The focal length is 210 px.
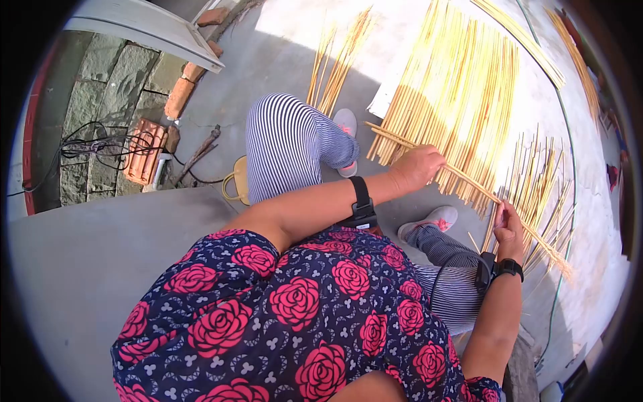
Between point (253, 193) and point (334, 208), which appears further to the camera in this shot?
point (253, 193)

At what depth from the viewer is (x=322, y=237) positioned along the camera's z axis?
1.142 ft

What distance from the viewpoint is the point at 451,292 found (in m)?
0.32

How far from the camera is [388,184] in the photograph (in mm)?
331

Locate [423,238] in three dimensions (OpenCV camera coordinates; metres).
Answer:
(0.322, 0.094, 0.592)

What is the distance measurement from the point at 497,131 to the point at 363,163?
0.48m

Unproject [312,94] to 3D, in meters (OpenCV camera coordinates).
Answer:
(-0.033, -0.436, 0.701)

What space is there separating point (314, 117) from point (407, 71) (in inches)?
12.04

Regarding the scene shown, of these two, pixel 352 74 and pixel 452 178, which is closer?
pixel 452 178

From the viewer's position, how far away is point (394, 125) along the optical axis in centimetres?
45.4

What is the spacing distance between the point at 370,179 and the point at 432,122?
10.60 inches

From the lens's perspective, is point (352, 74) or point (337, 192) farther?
point (352, 74)

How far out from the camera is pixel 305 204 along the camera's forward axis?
0.29 meters

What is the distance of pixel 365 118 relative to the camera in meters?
0.69

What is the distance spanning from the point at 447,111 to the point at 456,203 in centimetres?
42.6

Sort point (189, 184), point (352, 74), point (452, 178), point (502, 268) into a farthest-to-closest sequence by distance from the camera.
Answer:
point (189, 184) > point (352, 74) > point (452, 178) > point (502, 268)

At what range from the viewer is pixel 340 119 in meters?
0.67

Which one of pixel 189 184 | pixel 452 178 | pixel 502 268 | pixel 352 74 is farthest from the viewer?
pixel 189 184

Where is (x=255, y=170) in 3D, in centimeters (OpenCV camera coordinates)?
(-11.6, -6.8, 35.0)

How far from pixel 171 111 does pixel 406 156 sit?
1.14m

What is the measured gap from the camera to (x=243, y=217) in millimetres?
268

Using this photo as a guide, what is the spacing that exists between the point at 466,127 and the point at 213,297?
0.60 m

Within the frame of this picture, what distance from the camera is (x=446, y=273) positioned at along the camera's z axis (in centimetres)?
35.4
